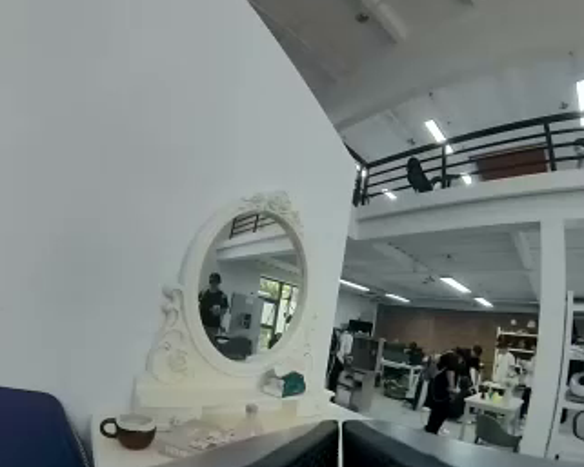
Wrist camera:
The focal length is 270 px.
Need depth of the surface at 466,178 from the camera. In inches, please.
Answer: roughly 114.2 in
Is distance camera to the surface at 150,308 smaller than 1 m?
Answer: yes
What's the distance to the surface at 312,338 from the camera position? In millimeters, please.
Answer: roughly 1111 mm
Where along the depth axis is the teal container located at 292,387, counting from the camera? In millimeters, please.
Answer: roughly 885 mm
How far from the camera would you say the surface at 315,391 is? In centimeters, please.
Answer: roughly 96.9 cm
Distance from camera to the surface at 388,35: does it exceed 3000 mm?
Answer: yes
